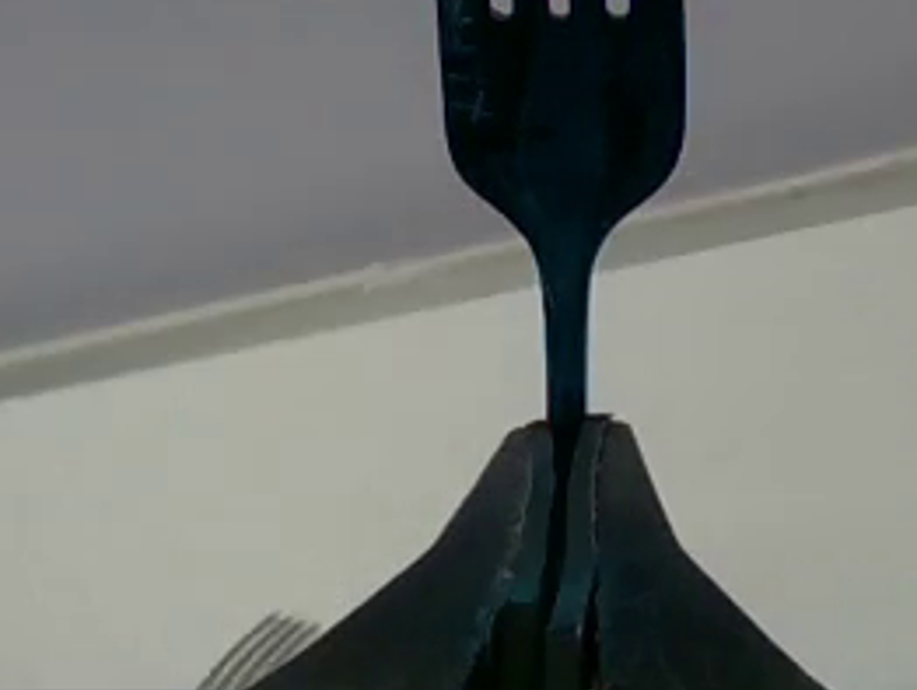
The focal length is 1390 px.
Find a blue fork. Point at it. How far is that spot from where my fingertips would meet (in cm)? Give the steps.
Where the fingertips would meet: pixel (574, 459), depth ≈ 14.9 cm
Blue fork: pixel (565, 103), depth ≈ 12.9 cm
Ahead = object depth − fingertip depth = 12.9 − 14.9 = -2.0 cm
Right of the fingertips ≈ 0.0 cm
Down from the fingertips ≈ -3.6 cm
Straight-line distance = √(ahead² + right² + down²) = √((-2.0)² + 0.0² + (-3.6)²) = 4.1 cm
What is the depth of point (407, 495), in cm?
54.7
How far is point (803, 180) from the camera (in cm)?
59.1
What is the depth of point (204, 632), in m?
0.535
